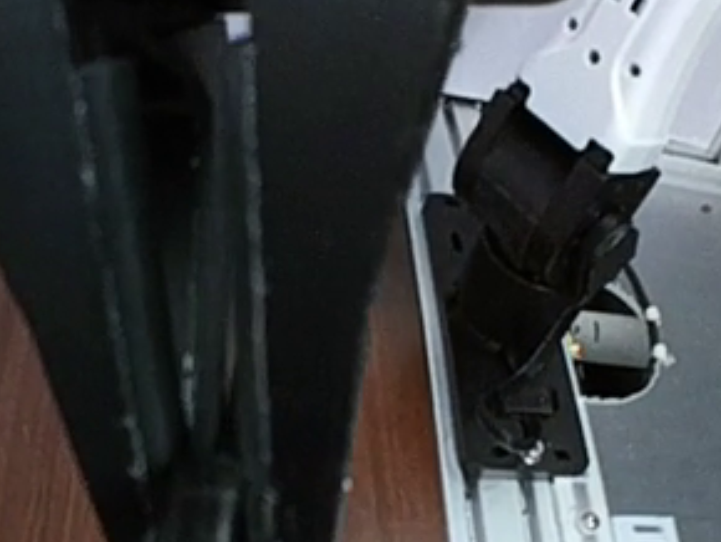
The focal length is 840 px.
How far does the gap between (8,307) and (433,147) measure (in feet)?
1.011

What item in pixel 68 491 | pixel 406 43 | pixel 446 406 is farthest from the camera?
pixel 446 406

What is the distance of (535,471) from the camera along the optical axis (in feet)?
1.341

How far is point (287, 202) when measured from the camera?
6.1 cm

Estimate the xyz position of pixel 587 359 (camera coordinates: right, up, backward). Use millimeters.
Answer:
(132, -49, -471)

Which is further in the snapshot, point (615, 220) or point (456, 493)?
point (456, 493)

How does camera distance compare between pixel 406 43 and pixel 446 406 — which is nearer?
pixel 406 43

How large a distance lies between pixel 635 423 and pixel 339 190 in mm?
429

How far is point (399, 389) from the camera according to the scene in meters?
0.435

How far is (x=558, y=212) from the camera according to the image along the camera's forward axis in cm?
35.4

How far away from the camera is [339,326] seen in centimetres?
6.5

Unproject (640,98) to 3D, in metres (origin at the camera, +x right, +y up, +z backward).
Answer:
(0.114, 0.071, -0.324)

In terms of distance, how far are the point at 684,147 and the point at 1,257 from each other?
0.667 m

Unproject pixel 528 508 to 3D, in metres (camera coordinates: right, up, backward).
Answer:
(0.086, -0.117, -0.405)

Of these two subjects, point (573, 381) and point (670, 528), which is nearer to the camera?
point (670, 528)

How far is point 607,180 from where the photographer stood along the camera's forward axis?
33.9cm

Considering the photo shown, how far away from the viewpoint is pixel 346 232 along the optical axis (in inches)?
2.44

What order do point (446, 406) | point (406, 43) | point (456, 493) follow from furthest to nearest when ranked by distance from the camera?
point (446, 406) → point (456, 493) → point (406, 43)

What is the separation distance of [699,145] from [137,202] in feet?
2.180

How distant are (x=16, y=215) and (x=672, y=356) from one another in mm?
485

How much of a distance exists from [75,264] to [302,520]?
0.029 m

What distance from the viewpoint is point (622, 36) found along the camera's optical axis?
32.1 cm

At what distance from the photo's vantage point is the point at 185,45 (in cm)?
9.2
